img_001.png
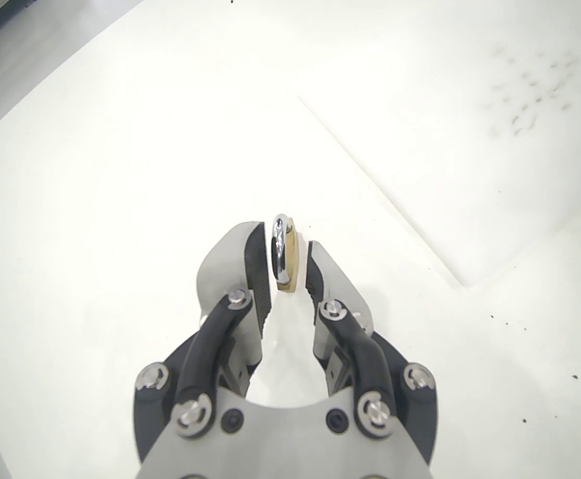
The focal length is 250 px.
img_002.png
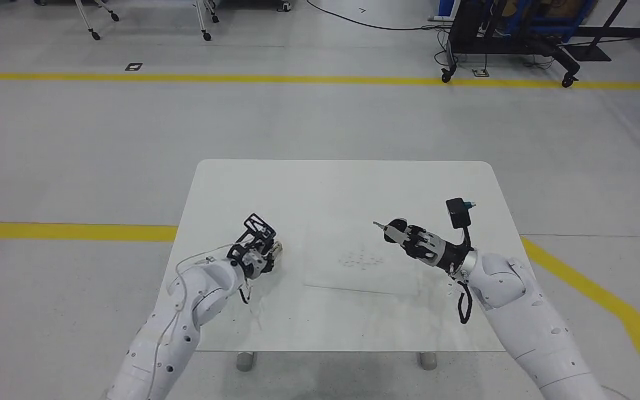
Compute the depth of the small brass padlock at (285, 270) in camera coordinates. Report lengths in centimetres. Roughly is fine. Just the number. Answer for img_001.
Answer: 11
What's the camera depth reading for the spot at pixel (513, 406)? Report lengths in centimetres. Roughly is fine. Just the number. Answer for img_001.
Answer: 14
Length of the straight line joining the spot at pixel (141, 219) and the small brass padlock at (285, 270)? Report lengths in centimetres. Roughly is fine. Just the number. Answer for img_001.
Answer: 15
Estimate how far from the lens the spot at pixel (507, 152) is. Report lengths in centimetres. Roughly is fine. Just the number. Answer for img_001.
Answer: 18
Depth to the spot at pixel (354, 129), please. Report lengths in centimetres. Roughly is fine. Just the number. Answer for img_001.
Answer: 20
